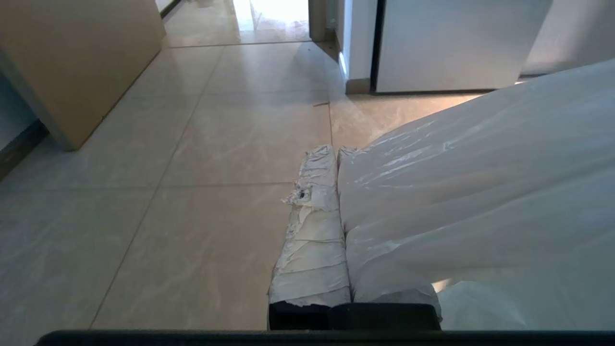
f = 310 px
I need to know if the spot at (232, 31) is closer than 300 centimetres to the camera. Yep
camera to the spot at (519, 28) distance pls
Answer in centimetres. About 120.9 centimetres
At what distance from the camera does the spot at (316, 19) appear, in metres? About 1.832 metres
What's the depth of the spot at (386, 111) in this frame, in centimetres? About 133.0 centimetres
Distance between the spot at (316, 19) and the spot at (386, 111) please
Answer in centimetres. About 86.5 centimetres
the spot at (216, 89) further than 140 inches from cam Nope
